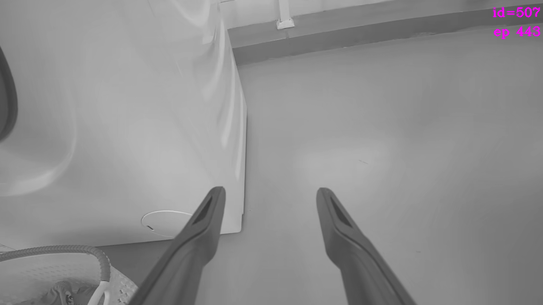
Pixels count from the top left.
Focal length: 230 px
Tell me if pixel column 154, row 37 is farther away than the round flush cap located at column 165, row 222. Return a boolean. False
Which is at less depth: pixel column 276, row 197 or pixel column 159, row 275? I'd say pixel column 159, row 275.
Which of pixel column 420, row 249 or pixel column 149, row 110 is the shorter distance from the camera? Pixel column 149, row 110 is nearer the lens.
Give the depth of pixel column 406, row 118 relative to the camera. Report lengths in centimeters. Looks like 63.6 centimetres.
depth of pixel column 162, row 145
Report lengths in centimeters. I'd estimate 26.8 centimetres.
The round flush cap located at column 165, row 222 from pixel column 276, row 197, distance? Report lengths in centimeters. It comes to 23.8 centimetres.
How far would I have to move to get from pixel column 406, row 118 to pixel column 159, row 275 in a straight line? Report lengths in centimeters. Around 70.8 centimetres.
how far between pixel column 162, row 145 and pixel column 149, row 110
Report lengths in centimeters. About 4.8 centimetres apart.
